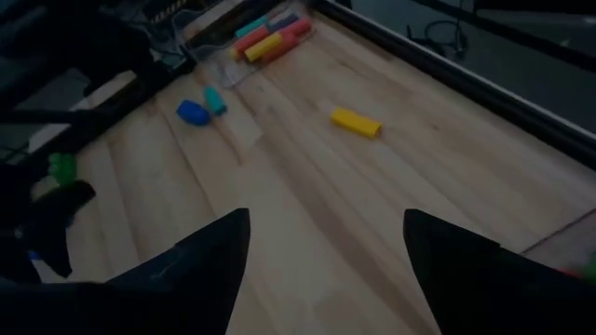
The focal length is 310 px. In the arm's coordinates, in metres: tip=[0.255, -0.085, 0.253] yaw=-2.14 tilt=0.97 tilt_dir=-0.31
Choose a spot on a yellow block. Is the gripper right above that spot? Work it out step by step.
Yellow block: pixel (352, 121)
Going straight down, the gripper lands at: (396, 311)
Offset right in the picture ≈ -0.022 m
Offset up in the picture ≈ 0.255 m
Picture right, in the arm's axes = (cos(yaw), sin(yaw)) = (cos(-2.14), sin(-2.14)) = (-0.539, -0.842)
Picture up, in the arm's axes = (-sin(yaw), cos(yaw)) = (0.842, -0.539)
Move = offset right × picture right + offset up × picture up = -0.022 × (-0.539, -0.842) + 0.255 × (0.842, -0.539) = (0.227, -0.119) m
New position = tip + move = (0.255, -0.085) + (0.227, -0.119) = (0.482, -0.204) m
Distance to move = √(0.227² + (-0.119)²) = 0.256 m
Lined up (within 0.02 m)? 0.256 ≥ 0.02, so no
